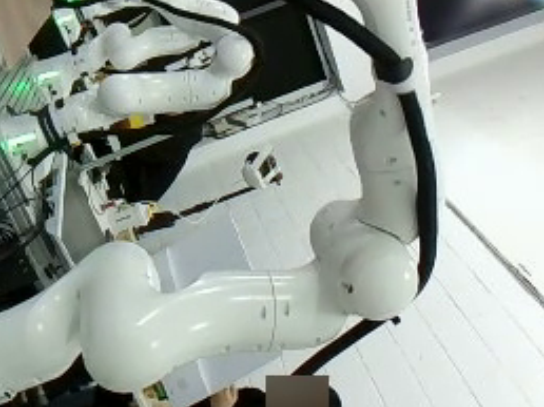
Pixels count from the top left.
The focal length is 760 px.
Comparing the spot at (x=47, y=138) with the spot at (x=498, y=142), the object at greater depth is the spot at (x=498, y=142).
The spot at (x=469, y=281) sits 10.5 ft from the camera.
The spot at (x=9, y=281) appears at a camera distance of 7.3 ft.
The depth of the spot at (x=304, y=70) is 16.8 ft.
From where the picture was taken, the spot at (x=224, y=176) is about 14.9 ft away.
